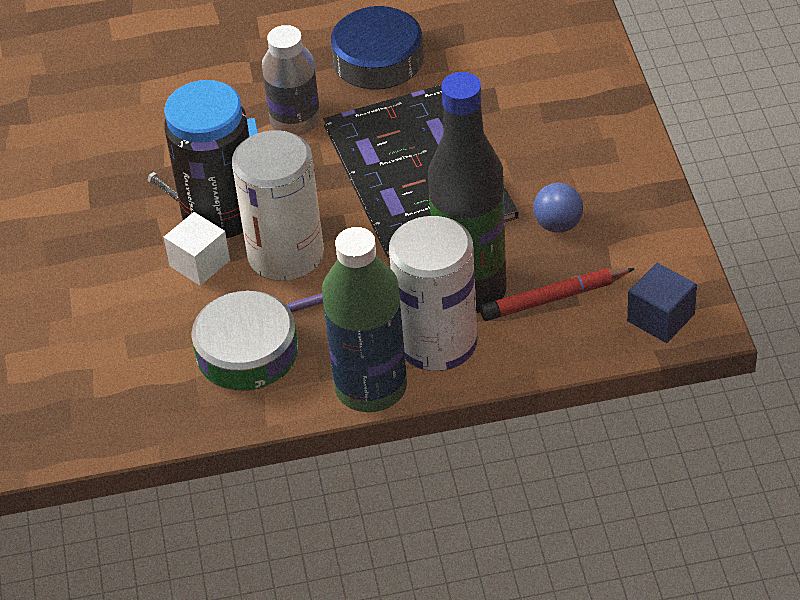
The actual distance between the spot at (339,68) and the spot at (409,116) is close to 0.09m.
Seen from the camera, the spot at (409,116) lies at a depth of 1.88m.
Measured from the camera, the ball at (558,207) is 1.75m away.
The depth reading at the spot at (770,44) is 3.05m.
